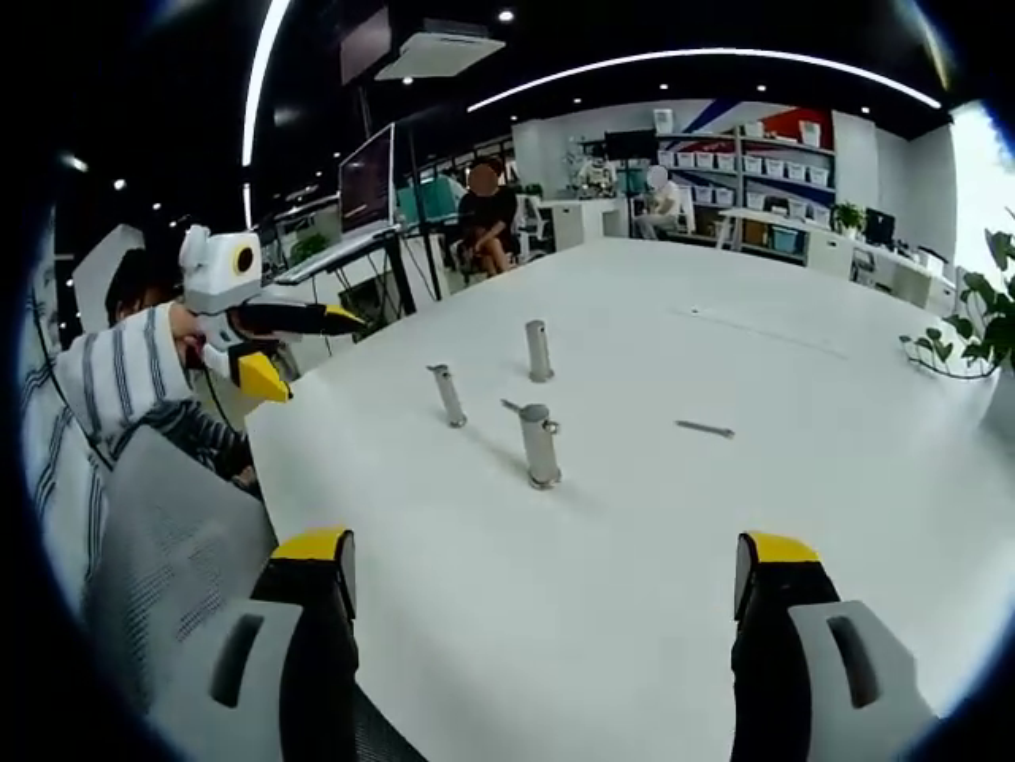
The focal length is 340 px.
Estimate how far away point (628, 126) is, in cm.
412.2
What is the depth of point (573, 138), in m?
4.790
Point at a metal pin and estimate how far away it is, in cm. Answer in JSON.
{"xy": [541, 372], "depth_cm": 36.1}
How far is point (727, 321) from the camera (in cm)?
43.7
